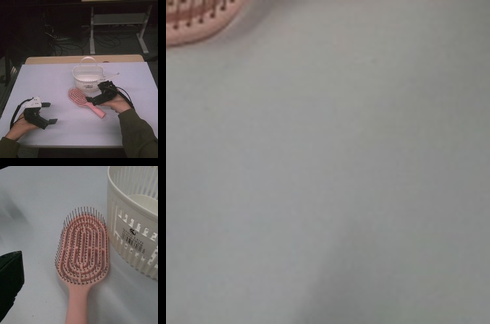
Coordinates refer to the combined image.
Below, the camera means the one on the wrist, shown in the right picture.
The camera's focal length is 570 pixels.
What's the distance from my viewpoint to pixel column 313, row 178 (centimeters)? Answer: 18.6 centimeters.
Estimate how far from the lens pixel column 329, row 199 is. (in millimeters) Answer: 182 millimeters.
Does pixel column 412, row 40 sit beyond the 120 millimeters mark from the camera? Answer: Yes.
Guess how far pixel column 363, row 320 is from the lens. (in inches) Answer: 6.3 inches.
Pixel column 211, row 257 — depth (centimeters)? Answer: 15.8 centimeters.
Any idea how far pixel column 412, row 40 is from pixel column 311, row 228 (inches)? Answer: 4.3 inches.
